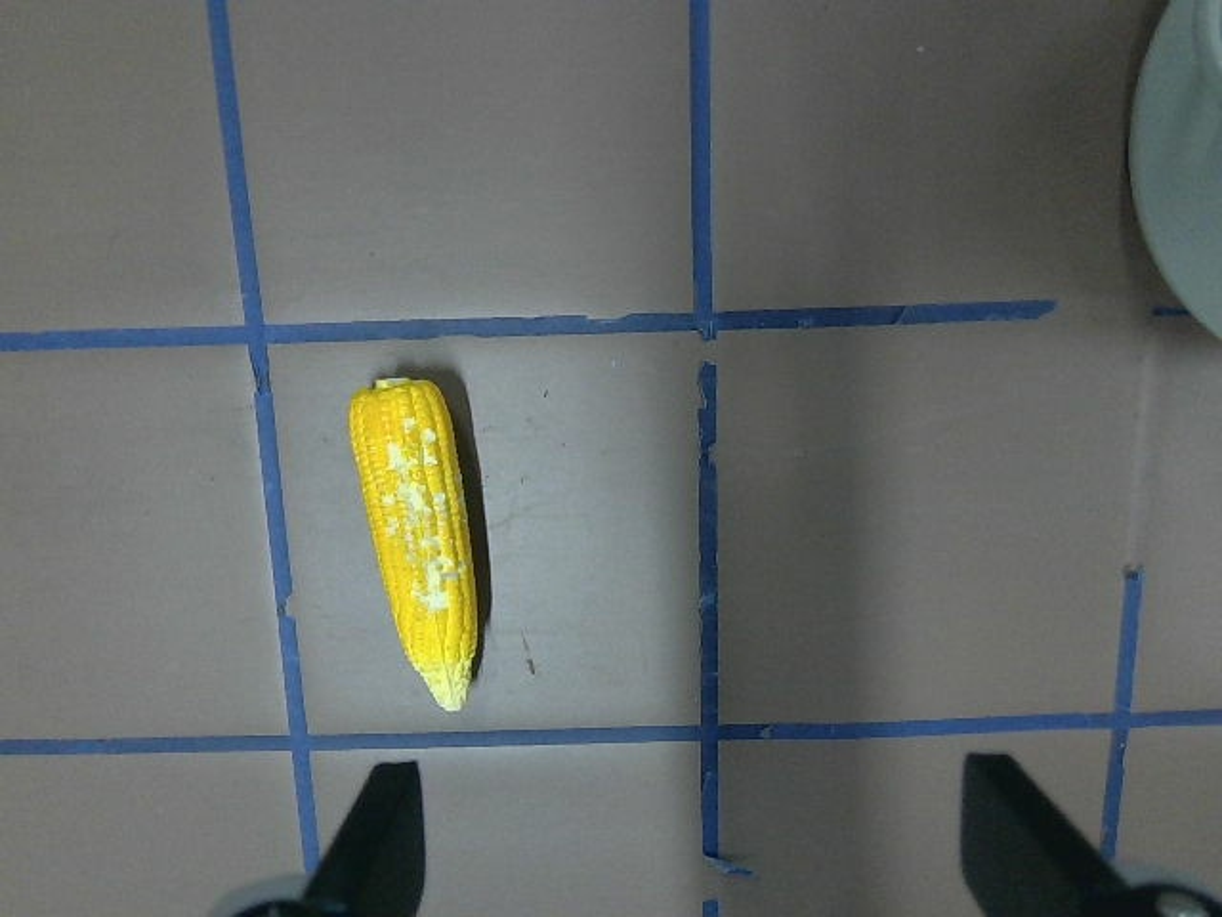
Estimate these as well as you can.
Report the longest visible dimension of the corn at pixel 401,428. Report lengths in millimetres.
~186 mm.
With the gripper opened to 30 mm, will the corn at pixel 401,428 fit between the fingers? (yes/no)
No.
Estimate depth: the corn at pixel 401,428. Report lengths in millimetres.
~446 mm.
